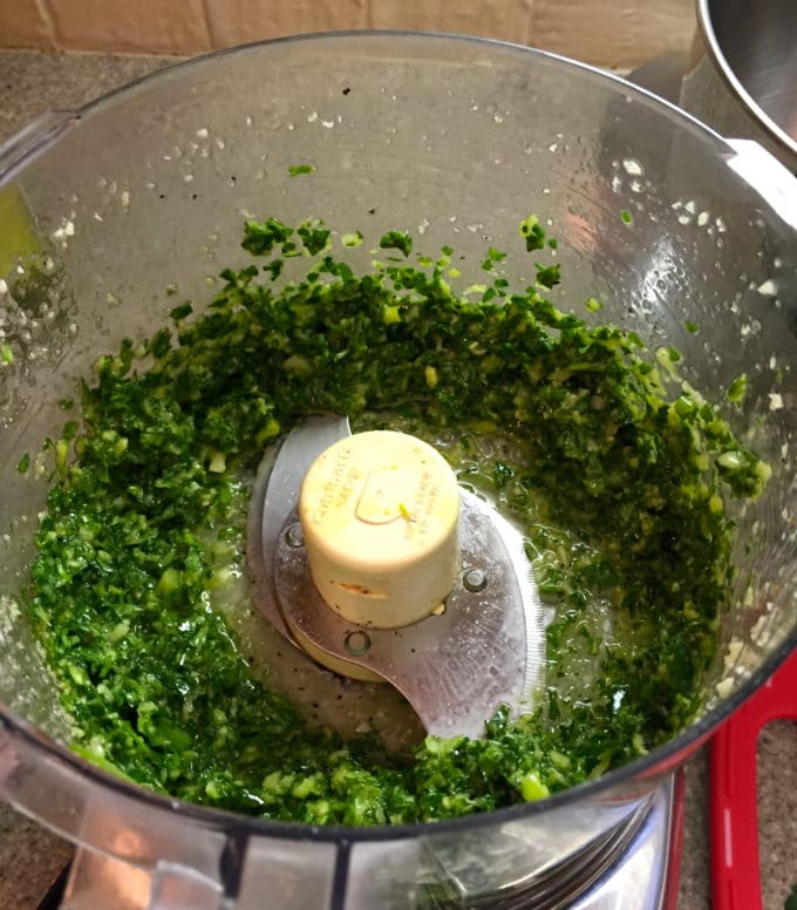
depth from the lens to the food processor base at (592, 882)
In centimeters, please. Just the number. 39.9
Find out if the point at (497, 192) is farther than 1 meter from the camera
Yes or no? No
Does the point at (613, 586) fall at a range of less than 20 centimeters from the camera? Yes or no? No
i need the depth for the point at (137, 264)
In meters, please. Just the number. 0.457
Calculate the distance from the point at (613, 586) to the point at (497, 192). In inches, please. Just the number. 5.2
